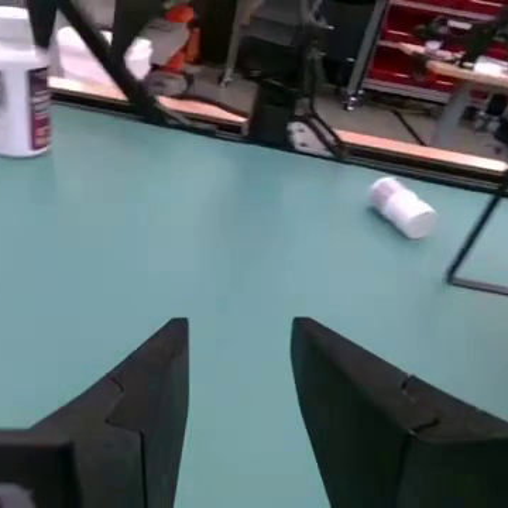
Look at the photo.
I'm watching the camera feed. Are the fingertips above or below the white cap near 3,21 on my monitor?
Below.
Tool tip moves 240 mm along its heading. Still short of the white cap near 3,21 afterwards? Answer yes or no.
Yes.
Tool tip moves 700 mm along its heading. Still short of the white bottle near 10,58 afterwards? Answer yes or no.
No.
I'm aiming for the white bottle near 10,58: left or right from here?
left
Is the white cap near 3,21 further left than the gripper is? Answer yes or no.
Yes.
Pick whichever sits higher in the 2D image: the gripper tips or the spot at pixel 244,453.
The gripper tips.
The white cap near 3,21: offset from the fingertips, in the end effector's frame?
Left by 178 mm, then up by 109 mm, then forward by 347 mm.
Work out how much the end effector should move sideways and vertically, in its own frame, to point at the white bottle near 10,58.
Left by 175 mm, then up by 80 mm.
